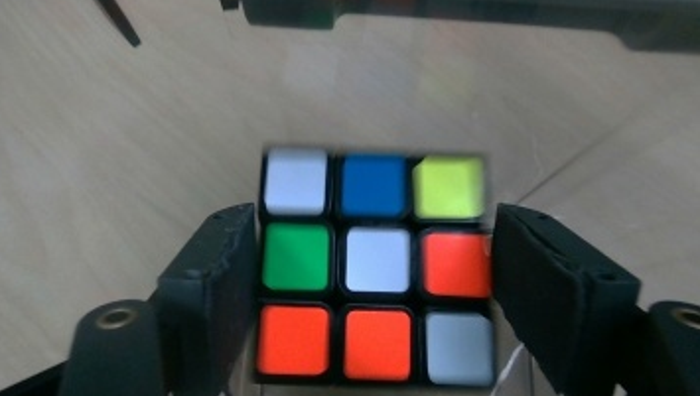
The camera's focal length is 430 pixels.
Please report the distance between the lens and the spot at (385,196). (in meters) Reply in plain English. -> I'd estimate 0.099 m.
Camera distance of the spot at (618,30), in meters? Reply in plain English. -> The spot at (618,30) sits about 0.080 m away.
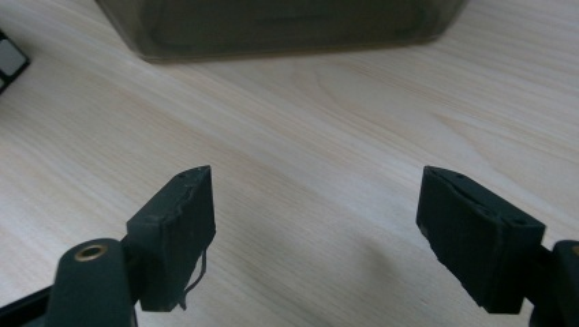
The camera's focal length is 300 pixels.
Please report the distance between the lens and the spot at (361,120). (in meters) Reply in plain English. -> I'd estimate 0.151 m.
Camera distance of the spot at (261,74), in meters? Reply in plain English. -> The spot at (261,74) sits about 0.167 m away.
